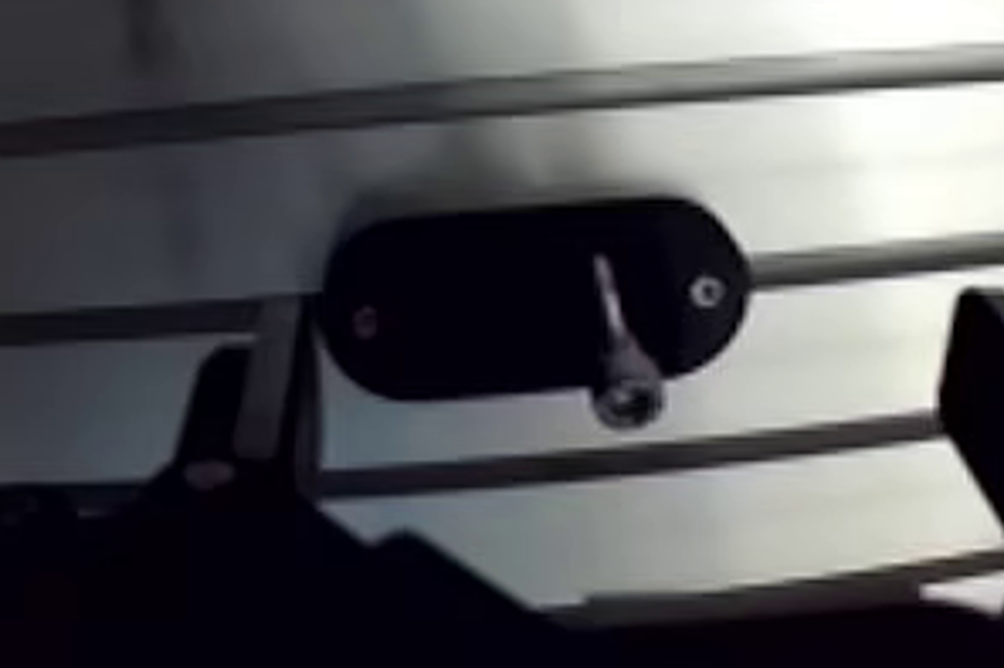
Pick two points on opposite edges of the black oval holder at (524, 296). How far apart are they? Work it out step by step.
Physical span: about 4.4 cm
Edge pixels: (535, 205), (535, 391)
Span in the image = 391 - 205 = 186 px
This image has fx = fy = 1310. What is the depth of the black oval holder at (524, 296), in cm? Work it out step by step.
Distance from the camera = focal length * physical span / span in the image = 1310 * 4.4 / 186 = 31.0 cm
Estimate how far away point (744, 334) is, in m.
0.32
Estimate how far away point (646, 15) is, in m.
0.30
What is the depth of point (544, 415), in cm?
32.9
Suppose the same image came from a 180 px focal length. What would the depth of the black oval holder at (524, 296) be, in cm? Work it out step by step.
Distance from the camera = focal length * physical span / span in the image = 180 * 4.4 / 186 = 4.3 cm
